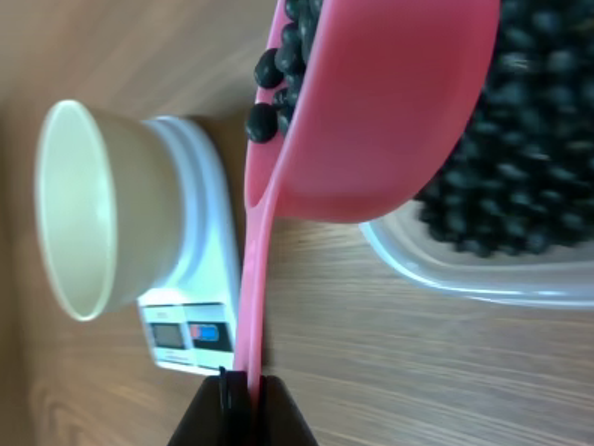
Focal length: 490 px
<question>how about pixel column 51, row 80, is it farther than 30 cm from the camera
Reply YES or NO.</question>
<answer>YES</answer>
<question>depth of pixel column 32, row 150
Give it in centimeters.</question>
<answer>79.2 cm</answer>
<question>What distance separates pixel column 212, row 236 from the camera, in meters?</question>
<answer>0.359 m</answer>
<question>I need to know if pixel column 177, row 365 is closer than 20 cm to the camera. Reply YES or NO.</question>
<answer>NO</answer>
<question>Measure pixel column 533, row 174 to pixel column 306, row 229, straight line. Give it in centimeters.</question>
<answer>16.9 cm</answer>
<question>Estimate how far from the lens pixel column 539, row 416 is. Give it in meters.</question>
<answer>0.224 m</answer>
